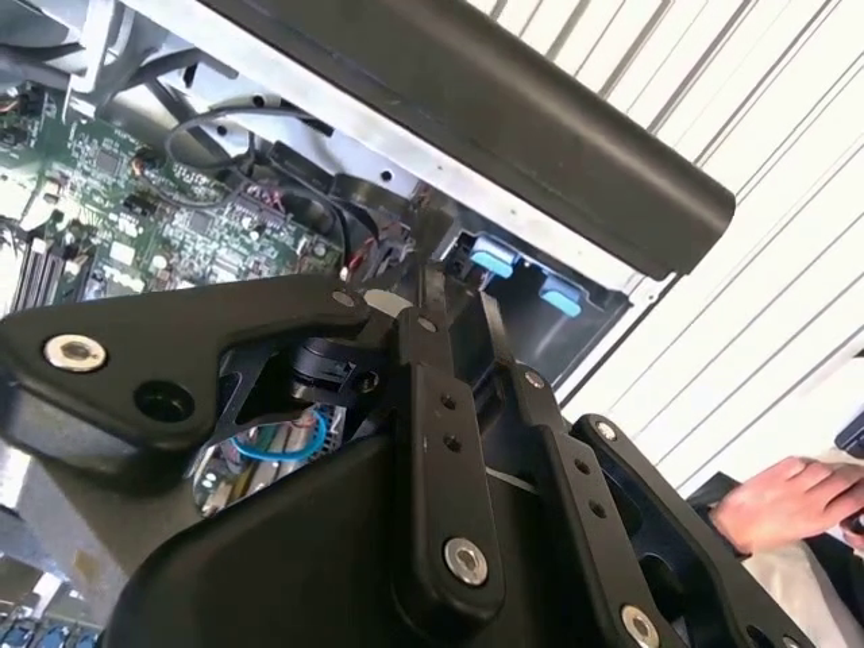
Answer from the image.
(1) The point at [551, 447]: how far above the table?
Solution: Its height is 262mm.
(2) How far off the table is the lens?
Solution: The camera is at 333mm.
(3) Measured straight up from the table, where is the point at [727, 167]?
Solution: Its height is 0mm.
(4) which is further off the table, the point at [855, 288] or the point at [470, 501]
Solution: It's the point at [470, 501].
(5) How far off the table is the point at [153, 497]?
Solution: Its height is 286mm.
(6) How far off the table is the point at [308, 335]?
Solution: Its height is 244mm.
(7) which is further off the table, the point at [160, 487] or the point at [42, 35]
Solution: It's the point at [160, 487].
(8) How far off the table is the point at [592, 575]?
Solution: Its height is 289mm.
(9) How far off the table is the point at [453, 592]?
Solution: Its height is 297mm.
